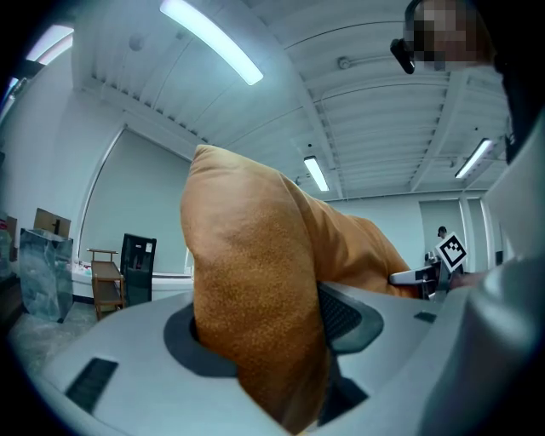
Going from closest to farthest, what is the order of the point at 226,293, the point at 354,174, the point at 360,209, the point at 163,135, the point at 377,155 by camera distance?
the point at 226,293 < the point at 163,135 < the point at 377,155 < the point at 354,174 < the point at 360,209

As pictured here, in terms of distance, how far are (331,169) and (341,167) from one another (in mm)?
413

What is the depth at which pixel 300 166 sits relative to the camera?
2646mm

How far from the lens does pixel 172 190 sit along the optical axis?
1887 millimetres

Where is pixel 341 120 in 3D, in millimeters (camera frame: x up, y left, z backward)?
(1411, -979, -1421)

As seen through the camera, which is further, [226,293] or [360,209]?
[360,209]

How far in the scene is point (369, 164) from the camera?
85.07 inches

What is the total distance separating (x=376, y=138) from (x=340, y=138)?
2.025ft

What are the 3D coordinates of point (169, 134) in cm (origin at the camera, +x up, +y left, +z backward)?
(144.4, 174.0, -159.3)

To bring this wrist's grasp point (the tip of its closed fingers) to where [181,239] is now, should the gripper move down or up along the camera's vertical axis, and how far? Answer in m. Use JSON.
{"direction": "down", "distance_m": 0.302}

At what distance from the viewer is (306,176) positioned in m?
2.991

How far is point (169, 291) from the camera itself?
60.94 inches

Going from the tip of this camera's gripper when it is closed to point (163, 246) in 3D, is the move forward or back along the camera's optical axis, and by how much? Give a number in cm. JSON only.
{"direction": "forward", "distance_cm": 162.1}

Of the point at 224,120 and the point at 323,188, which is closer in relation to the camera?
the point at 224,120

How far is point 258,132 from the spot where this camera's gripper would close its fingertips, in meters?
2.309

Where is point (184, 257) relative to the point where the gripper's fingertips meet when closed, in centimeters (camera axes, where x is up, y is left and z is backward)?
(-63.3, 161.3, -191.3)

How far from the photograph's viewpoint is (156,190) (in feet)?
5.436

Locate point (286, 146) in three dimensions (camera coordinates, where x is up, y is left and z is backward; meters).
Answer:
(1.328, -0.249, -2.111)

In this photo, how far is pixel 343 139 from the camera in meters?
1.738

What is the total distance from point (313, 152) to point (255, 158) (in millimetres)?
1182

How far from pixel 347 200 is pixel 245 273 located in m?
4.099

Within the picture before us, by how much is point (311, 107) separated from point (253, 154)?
1492 millimetres

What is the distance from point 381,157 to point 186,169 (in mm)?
3719

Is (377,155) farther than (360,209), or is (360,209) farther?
(360,209)

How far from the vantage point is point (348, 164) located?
231.2 cm

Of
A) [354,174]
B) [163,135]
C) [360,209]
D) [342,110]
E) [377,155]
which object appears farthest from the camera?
[360,209]

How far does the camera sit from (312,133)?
1748 mm
